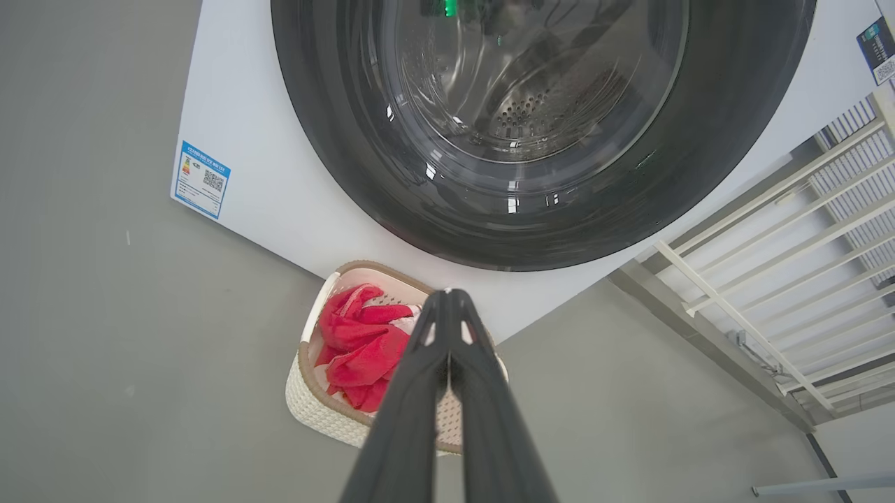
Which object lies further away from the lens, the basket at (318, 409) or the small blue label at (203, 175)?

Looks like the small blue label.

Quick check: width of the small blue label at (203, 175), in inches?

It's about 2.9 inches across.

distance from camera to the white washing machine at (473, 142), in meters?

Roughly 0.437 meters.

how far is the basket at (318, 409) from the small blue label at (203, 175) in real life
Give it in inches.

Approximately 15.1 inches.

